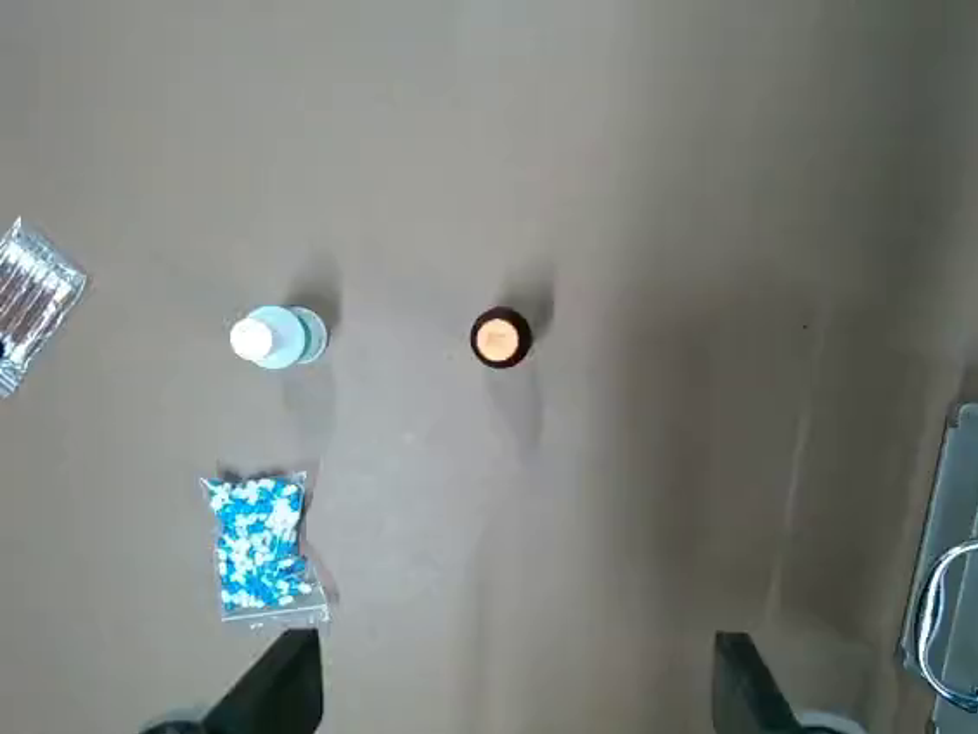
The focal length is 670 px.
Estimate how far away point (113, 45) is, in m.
0.516
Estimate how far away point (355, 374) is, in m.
0.561
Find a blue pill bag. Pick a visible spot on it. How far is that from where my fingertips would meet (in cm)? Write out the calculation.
Where the fingertips would meet: at (521, 643), depth ≈ 15.6 cm
Blue pill bag: at (267, 579), depth ≈ 57.9 cm
Ahead = object depth - fingertip depth = 57.9 - 15.6 = 42.3 cm
Right of the fingertips ≈ -24.2 cm
Down from the fingertips ≈ 8.3 cm
Distance = √(ahead² + right² + down²) = √(42.3² + (-24.2)² + 8.3²) = 49.4 cm
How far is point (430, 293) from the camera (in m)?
0.552
